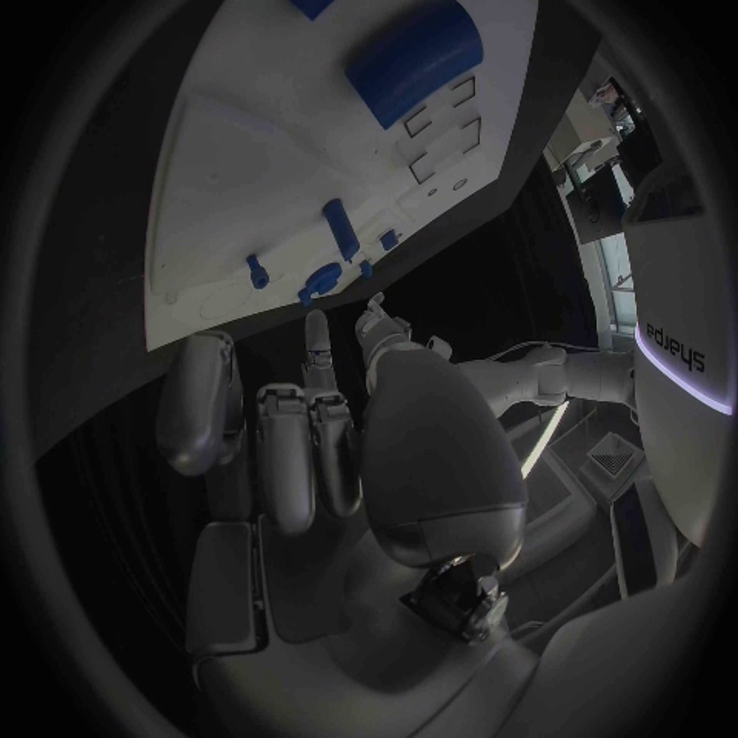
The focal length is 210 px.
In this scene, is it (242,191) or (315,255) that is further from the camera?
(315,255)

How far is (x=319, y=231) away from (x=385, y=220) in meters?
0.116

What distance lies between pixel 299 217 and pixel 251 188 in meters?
0.051

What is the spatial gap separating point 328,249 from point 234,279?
0.109 metres

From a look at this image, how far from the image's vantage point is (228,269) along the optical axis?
0.132 metres

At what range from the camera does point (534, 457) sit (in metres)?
1.258

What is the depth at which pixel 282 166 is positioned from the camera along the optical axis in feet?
0.286

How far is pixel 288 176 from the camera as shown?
9.5 centimetres

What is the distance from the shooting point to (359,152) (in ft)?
0.392

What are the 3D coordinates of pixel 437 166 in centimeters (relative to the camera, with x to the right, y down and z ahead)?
(6.6, -14.3, 14.4)

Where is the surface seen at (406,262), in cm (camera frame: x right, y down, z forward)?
(12.7, -24.7, 56.4)

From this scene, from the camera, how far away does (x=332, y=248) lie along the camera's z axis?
23.1cm

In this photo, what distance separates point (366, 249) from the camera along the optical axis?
12.12 inches

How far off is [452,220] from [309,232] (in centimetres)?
38.3

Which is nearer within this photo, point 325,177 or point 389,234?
point 325,177

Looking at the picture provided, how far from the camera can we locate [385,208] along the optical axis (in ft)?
0.701

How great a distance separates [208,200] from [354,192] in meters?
0.110

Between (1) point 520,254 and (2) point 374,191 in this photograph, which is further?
(1) point 520,254

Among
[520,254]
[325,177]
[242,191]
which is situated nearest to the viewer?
[242,191]

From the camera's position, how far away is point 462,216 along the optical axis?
1.278 feet

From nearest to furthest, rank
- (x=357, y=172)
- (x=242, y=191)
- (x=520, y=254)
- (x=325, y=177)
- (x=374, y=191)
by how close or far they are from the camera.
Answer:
(x=242, y=191) < (x=325, y=177) < (x=357, y=172) < (x=374, y=191) < (x=520, y=254)

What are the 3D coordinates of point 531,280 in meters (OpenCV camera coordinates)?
(1.077, -0.448, 1.019)

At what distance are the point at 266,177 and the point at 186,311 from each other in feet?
0.473
